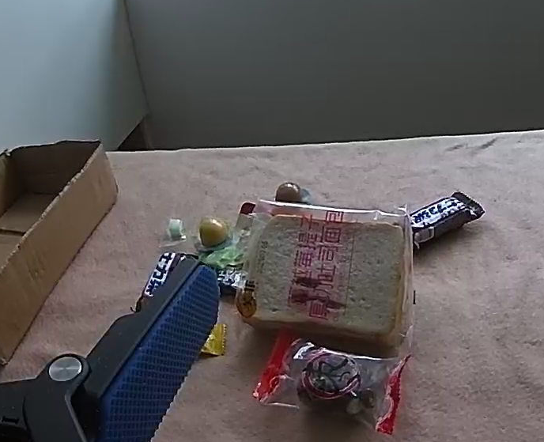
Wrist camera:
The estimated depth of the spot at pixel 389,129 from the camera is 97.2 cm.
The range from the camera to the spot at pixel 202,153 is 58.1 cm.
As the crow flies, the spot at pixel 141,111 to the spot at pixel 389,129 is 54.7 cm.
